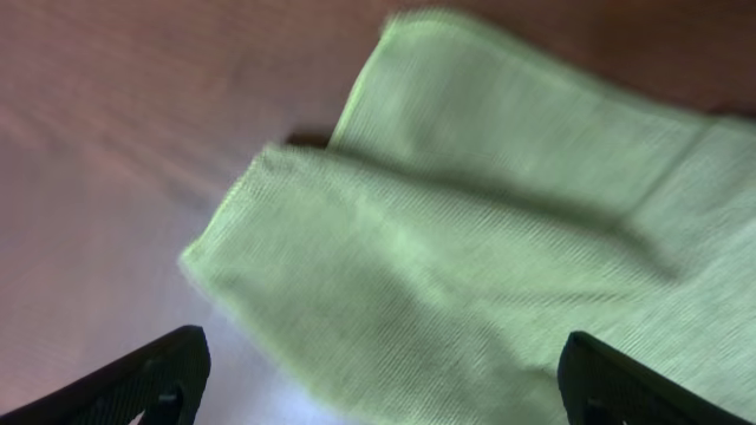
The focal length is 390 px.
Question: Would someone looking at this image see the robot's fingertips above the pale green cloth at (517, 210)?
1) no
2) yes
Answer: 1

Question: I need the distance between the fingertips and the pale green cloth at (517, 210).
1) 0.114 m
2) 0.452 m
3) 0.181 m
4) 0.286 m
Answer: 1

